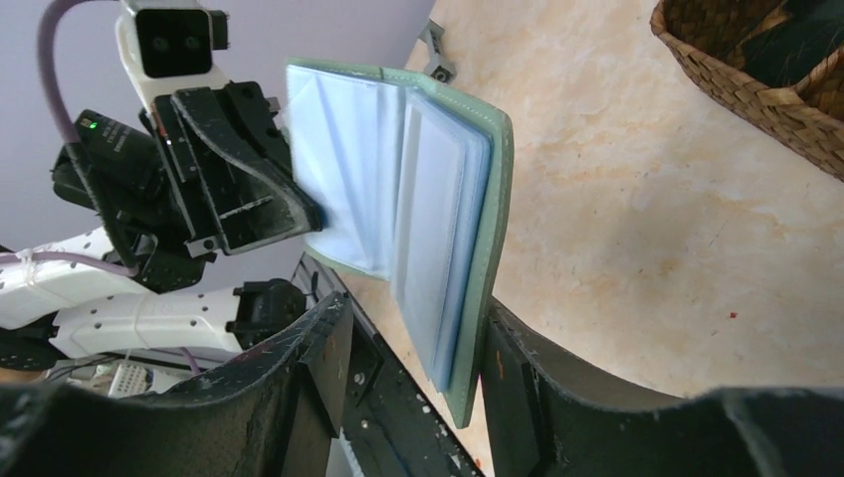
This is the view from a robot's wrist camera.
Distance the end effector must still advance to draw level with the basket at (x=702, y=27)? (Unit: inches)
roughly 7.8 in
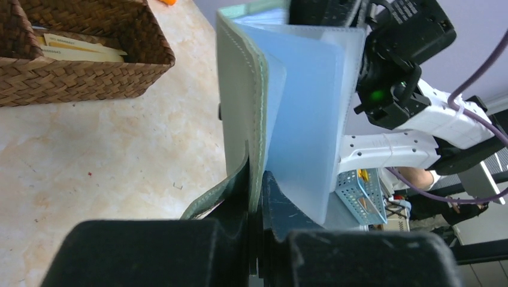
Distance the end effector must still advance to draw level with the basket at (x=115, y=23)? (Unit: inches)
roughly 10.3 in
